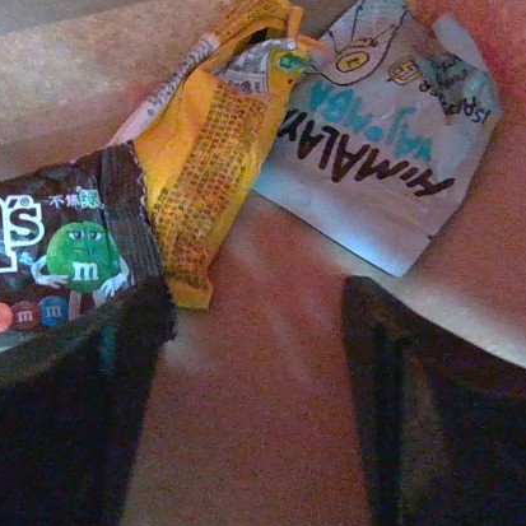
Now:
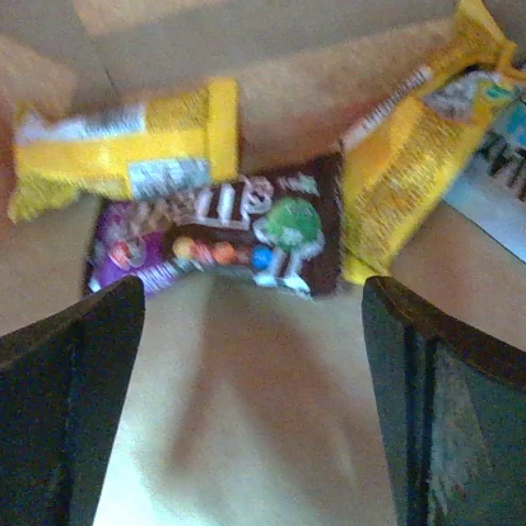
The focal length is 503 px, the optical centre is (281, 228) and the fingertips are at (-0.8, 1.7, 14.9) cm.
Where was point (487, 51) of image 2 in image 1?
[274, 15]
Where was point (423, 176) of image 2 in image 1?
[230, 162]
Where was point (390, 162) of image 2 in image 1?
[188, 151]
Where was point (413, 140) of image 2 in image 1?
[210, 122]
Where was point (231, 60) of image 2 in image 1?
out of view
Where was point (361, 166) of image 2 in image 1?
[154, 160]
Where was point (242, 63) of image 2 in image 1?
out of view
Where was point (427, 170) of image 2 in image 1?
[233, 154]
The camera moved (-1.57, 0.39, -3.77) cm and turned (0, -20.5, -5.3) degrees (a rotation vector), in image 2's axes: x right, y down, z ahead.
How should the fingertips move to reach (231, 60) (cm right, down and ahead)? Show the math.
Same point in image 1: out of view, so can't triangulate
Estimated depth ≈ 23.4 cm
Right of the camera = (x - centre x) * depth / focal length = (231 - 281) * 23.4 / 503 = -2.3 cm
Down from the camera = (y - centre y) * depth / focal length = (60 - 228) * 23.4 / 503 = -7.8 cm
Offset = (right, down, depth) - fingertips = (-2.3, -7.8, 23.4) - (-0.8, 1.7, 14.9) = (-1.5, -9.5, 8.5) cm
Between the fingers? no
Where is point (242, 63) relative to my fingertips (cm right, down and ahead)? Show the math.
Same point in image 1: out of view, so can't triangulate
Estimated depth ≈ 23.5 cm
Right of the camera = (x - centre x) * depth / focal length = (242 - 281) * 23.5 / 503 = -1.8 cm
Down from the camera = (y - centre y) * depth / focal length = (63 - 228) * 23.5 / 503 = -7.7 cm
Offset = (right, down, depth) - fingertips = (-1.8, -7.7, 23.5) - (-0.8, 1.7, 14.9) = (-1.0, -9.4, 8.6) cm
Between the fingers? no
